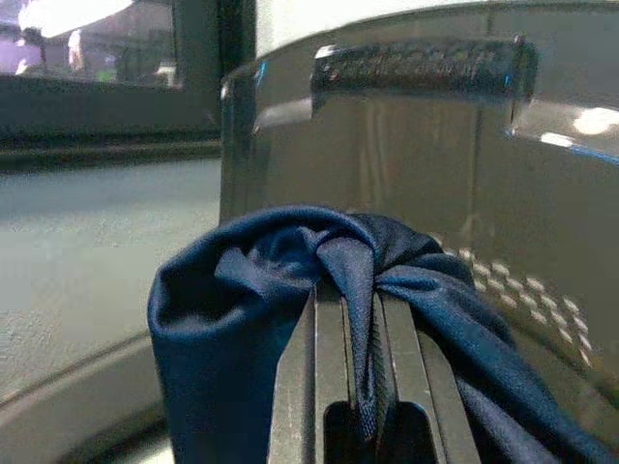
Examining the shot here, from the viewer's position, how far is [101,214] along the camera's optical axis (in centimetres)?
49.7

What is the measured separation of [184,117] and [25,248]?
0.257 meters

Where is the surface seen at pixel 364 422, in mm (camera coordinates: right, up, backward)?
(9, -34, -68)

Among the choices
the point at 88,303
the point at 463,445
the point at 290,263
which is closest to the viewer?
the point at 463,445

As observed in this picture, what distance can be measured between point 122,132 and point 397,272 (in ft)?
1.640

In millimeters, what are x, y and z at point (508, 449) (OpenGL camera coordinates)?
(36, -41, -72)

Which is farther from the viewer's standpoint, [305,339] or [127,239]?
[127,239]

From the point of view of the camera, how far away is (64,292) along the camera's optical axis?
0.492m

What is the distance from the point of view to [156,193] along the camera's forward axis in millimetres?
538

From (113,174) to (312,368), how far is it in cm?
50.1

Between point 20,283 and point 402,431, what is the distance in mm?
529

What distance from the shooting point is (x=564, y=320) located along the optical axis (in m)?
0.230

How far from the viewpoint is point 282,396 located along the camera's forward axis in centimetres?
6.7

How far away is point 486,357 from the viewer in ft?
0.257

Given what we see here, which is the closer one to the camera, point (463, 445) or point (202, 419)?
point (463, 445)

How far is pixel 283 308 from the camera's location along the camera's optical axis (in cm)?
10.3

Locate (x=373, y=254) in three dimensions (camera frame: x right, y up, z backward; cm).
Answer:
(1.6, -0.7, -9.6)

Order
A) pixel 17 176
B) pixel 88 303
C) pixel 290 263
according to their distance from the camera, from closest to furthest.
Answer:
1. pixel 290 263
2. pixel 17 176
3. pixel 88 303

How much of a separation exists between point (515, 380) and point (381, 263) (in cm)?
3.7

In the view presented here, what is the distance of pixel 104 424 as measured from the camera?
0.338 meters

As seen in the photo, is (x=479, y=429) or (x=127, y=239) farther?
(x=127, y=239)

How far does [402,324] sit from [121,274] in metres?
0.531

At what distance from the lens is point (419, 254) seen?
10.5 centimetres
